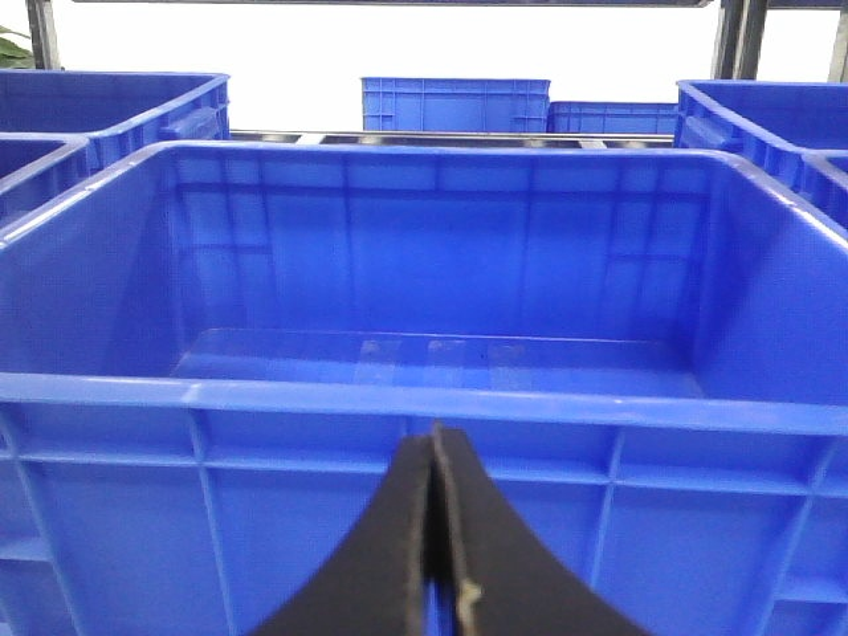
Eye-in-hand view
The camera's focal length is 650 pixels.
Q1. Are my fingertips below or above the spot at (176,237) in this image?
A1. below

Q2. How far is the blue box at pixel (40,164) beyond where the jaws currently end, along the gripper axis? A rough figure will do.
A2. 34 cm

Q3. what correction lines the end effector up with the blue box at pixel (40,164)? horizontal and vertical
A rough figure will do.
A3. left by 26 cm, then up by 0 cm

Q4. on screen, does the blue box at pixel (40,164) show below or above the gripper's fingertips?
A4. above

